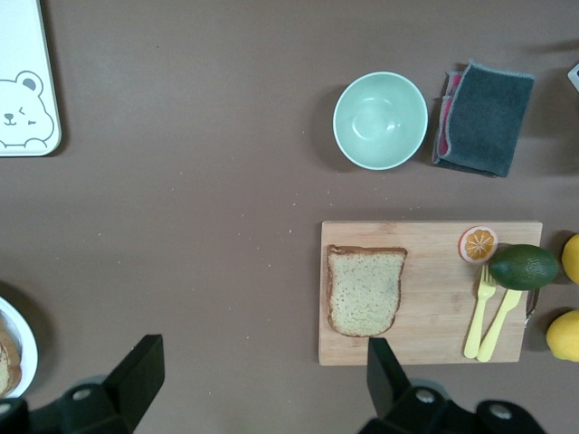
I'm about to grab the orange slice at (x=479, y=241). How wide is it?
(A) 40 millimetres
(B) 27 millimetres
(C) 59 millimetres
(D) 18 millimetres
C
